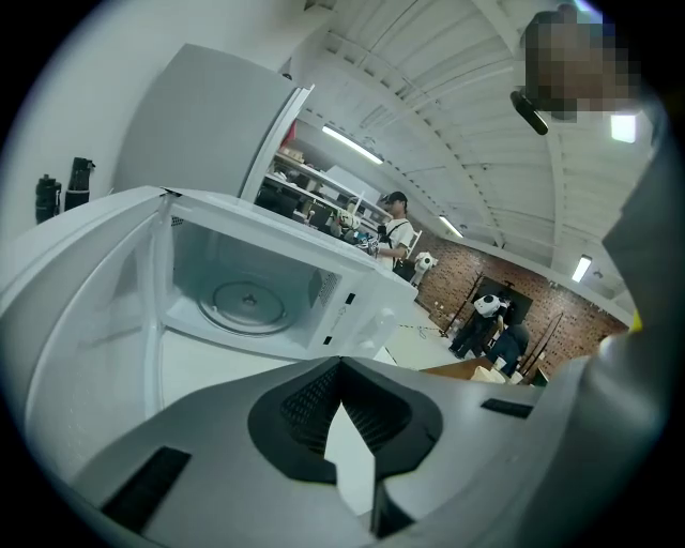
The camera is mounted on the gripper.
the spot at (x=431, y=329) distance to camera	3.6 m
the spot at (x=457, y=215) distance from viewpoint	3.5 m
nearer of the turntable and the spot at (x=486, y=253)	The turntable
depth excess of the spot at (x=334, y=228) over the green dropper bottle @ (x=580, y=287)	Not in frame
